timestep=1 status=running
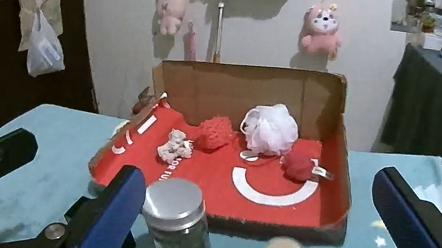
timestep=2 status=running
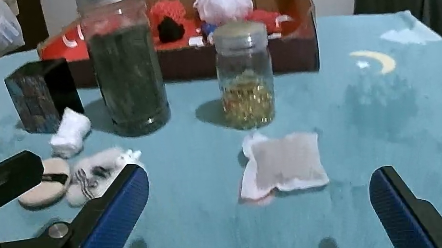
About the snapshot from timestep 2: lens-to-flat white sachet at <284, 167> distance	177 mm.
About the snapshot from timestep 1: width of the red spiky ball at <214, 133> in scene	73 mm.
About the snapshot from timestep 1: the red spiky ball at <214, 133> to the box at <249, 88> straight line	111 mm.
